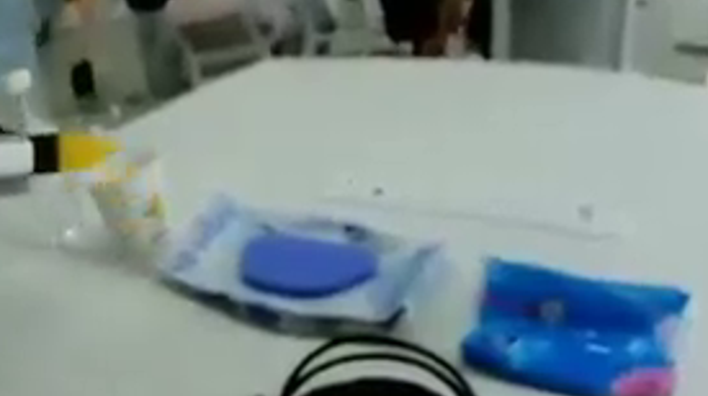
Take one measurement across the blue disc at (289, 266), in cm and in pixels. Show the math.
Actual size: about 10.2 cm
Edge pixels: (240, 266), (377, 266)
Size in pixels = 377 - 240 = 137 px
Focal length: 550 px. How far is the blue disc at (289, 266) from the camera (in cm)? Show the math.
Distance = focal length * actual size / size in pixels = 550 * 10.2 / 137 = 40.9 cm
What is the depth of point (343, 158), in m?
0.602
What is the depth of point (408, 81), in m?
0.865
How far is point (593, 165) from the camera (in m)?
0.516
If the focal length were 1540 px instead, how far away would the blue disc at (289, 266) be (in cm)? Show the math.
Distance = focal length * actual size / size in pixels = 1540 * 10.2 / 137 = 114.7 cm
